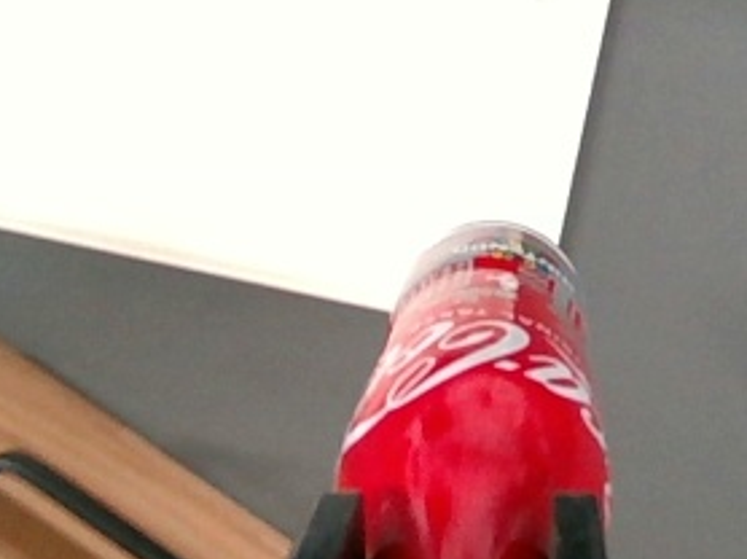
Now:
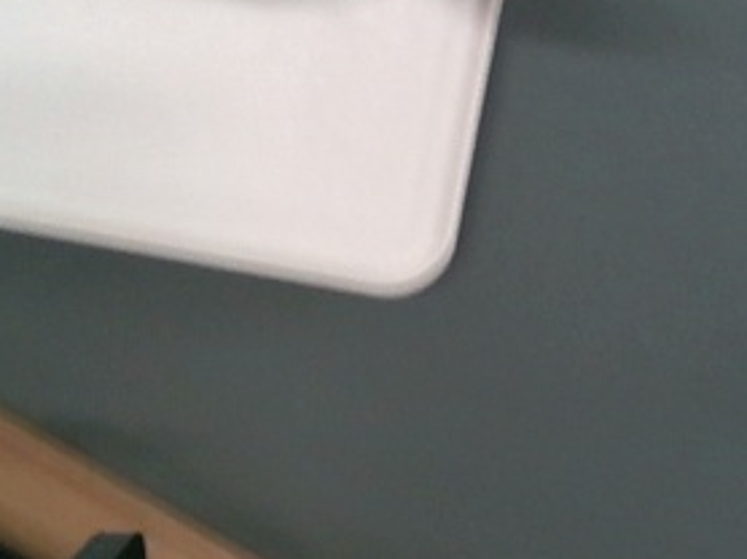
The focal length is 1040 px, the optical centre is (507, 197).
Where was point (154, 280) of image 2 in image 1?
[279, 316]
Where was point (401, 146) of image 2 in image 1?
[504, 198]
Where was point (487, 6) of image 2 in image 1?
[584, 73]
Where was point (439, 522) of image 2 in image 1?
hidden
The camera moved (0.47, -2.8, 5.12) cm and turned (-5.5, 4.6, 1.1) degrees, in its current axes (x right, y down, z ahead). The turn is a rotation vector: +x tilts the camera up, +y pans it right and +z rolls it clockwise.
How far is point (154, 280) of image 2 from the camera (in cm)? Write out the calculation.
In image 1: (279, 316)
Lens distortion: small
Without the rotation = (279, 316) rotated by (5.5, -4.6, -1.1) degrees = (193, 222)
Shift in y = 222 - 280 = -58 px
Pixels from centre = 222 - 197 = 25 px
Depth = (focal length * move down - pixels from centre * move ahead) / shift = (1040 * (-2.8) - 25 * 5.12) / (-58) = (-2912 - 128) / (-58) = -3040 / (-58) = 52.4 cm
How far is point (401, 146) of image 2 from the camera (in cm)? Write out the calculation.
In image 1: (504, 198)
Lens distortion: small
Without the rotation = (504, 198) rotated by (5.5, -4.6, -1.1) degrees = (419, 99)
Shift in y = 99 - 146 = -47 px
Pixels from centre = 99 - 197 = -98 px
Depth = (focal length * move down - pixels from centre * move ahead) / shift = (1040 * (-2.8) - (-98) * 5.12) / (-47) = (-2912 - (-501.76)) / (-47) = -2410.24 / (-47) = 51.3 cm
